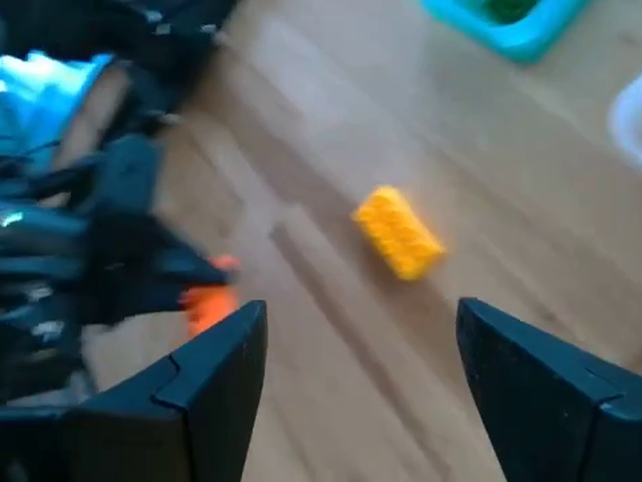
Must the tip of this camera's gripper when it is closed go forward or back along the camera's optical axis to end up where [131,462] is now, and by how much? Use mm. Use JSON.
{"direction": "back", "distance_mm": 63}

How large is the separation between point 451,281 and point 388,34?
0.682 feet

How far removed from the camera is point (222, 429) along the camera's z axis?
74 millimetres

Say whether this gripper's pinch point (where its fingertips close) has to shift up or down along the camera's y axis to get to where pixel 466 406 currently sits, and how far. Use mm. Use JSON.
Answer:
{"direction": "down", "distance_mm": 92}

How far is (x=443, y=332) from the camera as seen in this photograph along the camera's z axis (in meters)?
0.303

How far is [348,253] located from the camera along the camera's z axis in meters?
0.354

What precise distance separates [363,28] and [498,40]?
0.487ft

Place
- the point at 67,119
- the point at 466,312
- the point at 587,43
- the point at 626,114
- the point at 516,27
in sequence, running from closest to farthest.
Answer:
1. the point at 466,312
2. the point at 626,114
3. the point at 516,27
4. the point at 587,43
5. the point at 67,119

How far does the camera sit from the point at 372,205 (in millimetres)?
322

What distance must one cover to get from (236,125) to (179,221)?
12.4 cm

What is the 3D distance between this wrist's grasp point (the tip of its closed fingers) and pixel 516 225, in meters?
0.212

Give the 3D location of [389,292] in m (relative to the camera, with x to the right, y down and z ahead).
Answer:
(0.053, 0.039, 0.329)

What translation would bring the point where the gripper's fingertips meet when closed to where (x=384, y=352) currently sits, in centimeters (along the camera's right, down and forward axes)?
(3.6, 6.5, 21.7)

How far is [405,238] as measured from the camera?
304 mm

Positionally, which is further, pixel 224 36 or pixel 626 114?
pixel 224 36

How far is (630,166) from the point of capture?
0.251 metres

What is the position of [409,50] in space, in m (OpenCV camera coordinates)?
(0.071, -0.151, 0.342)

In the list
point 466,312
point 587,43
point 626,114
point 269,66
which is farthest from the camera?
point 269,66

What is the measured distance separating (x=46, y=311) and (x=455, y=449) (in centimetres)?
26.0

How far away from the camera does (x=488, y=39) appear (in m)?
0.263

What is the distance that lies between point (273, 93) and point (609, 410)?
407 mm

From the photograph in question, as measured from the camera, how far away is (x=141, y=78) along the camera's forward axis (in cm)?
48.1

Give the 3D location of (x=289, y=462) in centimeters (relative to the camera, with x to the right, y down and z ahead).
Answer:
(-2.6, 18.6, 36.3)

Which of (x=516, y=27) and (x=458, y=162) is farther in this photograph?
(x=458, y=162)

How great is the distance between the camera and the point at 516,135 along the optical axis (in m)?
0.289

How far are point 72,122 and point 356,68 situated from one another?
481 mm
